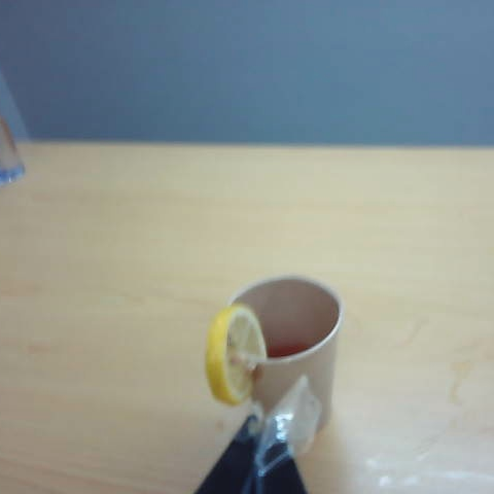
Operator: Which is the closer one to the gripper tips, the tan paper cup at 297,340 or the yellow lemon slice at 236,355?
Robot: The jaws are nearer to one of the tan paper cup at 297,340 and the yellow lemon slice at 236,355, namely the yellow lemon slice.
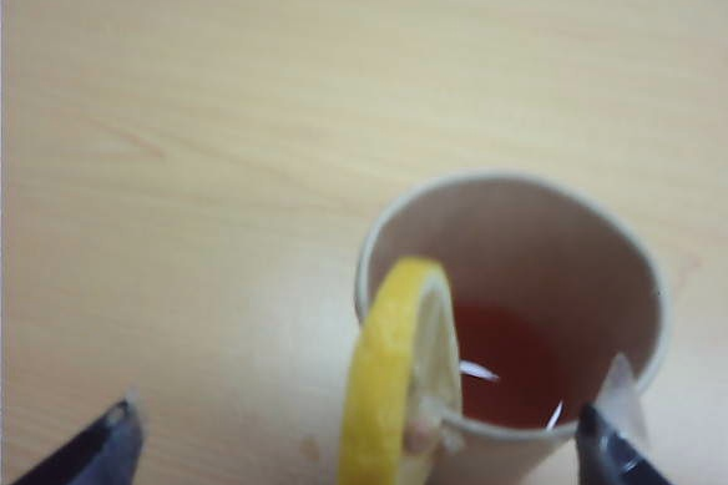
Operator: Which is the closer one to the gripper tips, the lemon slice at 395,377 or the paper cup at 512,306?
Robot: The jaws are nearer to one of the lemon slice at 395,377 and the paper cup at 512,306, namely the lemon slice.
